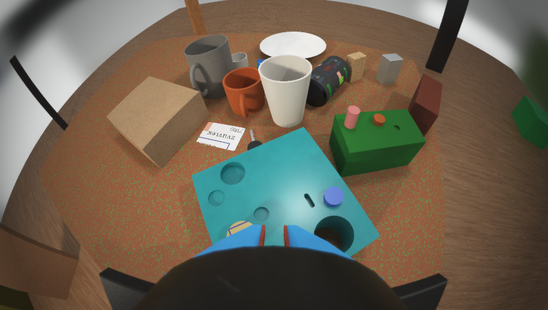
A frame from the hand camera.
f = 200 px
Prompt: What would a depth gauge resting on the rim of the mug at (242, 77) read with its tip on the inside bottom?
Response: 62 mm

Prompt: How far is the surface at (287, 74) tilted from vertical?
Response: 7°

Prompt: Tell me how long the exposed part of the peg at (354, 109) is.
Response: 30 mm

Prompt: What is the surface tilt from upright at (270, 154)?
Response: 90°

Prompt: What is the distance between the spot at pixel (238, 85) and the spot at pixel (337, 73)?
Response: 210 mm

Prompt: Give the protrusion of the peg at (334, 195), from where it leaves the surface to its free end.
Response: 9 mm

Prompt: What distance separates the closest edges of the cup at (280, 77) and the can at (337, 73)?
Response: 12 mm

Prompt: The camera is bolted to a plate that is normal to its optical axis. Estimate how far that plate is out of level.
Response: 34°

